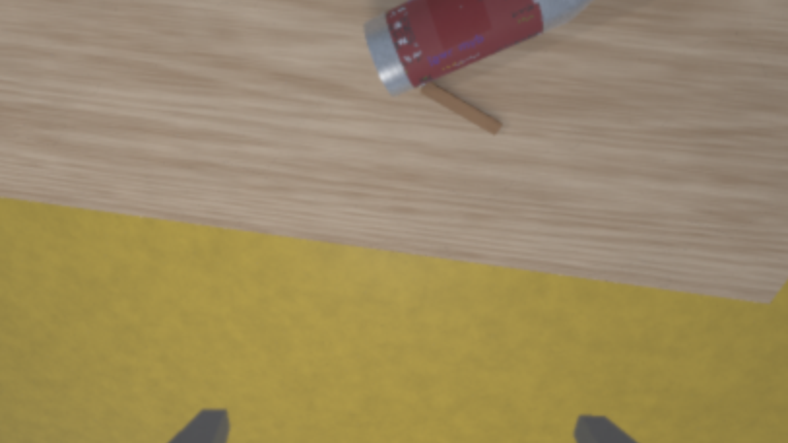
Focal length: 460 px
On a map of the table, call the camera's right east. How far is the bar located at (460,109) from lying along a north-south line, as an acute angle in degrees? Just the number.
65

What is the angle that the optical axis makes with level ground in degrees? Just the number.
58

